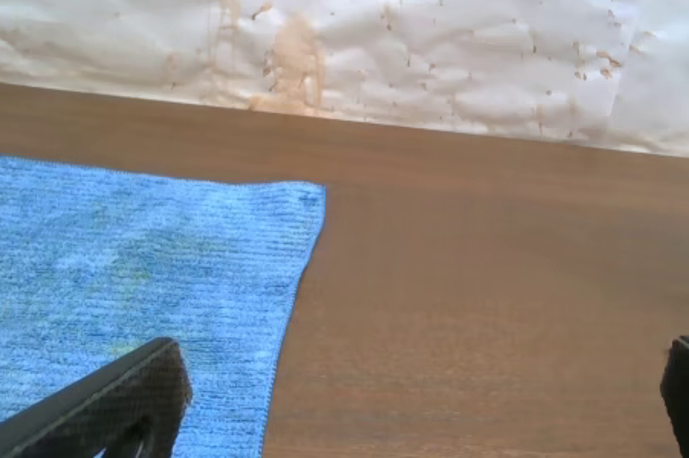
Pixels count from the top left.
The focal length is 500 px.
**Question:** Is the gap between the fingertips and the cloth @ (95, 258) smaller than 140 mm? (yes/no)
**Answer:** no

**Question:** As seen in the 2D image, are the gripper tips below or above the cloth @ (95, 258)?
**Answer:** below

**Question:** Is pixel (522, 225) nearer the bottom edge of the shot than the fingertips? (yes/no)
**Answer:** no

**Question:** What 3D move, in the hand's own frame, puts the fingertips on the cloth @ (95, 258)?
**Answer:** 238 mm left / 127 mm down / 202 mm forward

